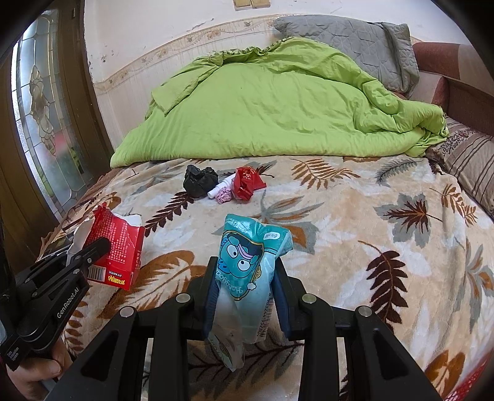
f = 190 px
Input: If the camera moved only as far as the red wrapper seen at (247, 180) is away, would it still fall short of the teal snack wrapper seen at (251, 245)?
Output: no
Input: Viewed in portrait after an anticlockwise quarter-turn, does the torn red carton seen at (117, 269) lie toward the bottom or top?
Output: bottom
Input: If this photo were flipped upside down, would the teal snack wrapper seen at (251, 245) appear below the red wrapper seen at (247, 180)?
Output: no
